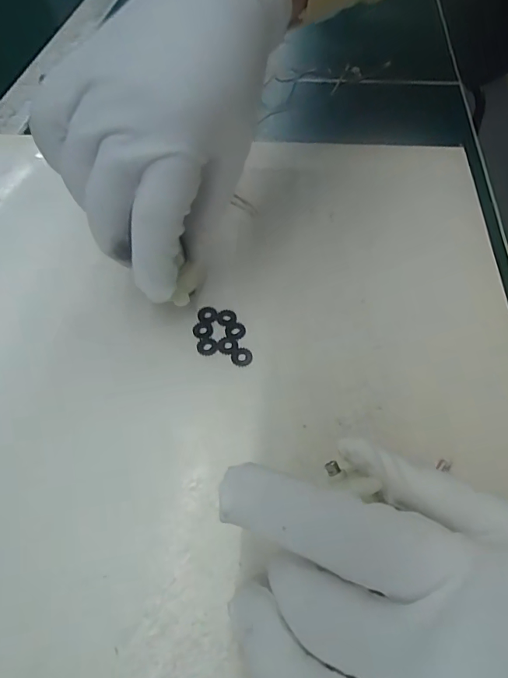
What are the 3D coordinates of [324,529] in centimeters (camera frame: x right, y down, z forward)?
(2.1, 5.7, 13.4)

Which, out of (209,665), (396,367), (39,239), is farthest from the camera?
(39,239)

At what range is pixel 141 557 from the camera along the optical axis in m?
0.174

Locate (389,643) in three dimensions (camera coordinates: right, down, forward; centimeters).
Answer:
(3.6, 8.2, 12.1)

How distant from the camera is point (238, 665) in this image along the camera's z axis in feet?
0.505

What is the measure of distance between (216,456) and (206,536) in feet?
0.111

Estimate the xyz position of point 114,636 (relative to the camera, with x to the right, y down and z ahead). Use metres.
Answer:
(-0.051, 0.108, 0.159)

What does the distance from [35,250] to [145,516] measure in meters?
0.176

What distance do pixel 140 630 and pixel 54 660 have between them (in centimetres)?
3.2

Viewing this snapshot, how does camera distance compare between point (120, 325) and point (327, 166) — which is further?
point (327, 166)

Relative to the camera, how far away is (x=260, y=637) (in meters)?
0.136

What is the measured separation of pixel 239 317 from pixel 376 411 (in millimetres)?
86

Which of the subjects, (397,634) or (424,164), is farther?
(424,164)

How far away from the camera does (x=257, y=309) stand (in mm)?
248

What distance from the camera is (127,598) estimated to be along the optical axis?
166 mm

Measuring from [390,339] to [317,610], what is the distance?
5.48 inches

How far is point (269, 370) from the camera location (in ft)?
0.741

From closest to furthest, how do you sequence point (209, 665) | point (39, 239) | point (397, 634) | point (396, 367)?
point (397, 634), point (209, 665), point (396, 367), point (39, 239)

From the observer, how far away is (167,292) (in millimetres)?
221

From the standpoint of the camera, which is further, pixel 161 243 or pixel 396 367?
pixel 396 367

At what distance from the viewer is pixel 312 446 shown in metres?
0.203

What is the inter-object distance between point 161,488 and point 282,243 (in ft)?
0.534

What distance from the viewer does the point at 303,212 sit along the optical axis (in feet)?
0.983
